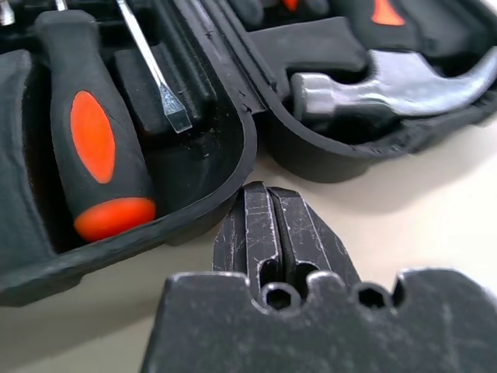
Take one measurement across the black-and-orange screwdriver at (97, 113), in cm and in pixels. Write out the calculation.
Physical size ≈ 2.2 cm
Edge pixels: (51, 127), (125, 106)
Size in the image = sqrt((125 - 51)^2 + (127 - 106)^2) = 77 px
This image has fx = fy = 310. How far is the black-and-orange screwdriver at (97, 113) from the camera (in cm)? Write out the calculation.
Distance from the camera = focal length * physical size / size in the image = 310 * 2.2 / 77 = 8.9 cm
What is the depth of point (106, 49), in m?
0.124
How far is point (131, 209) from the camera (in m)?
0.082
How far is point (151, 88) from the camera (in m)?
0.113
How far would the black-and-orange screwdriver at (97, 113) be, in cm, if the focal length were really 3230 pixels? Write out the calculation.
Distance from the camera = focal length * physical size / size in the image = 3230 * 2.2 / 77 = 92.3 cm
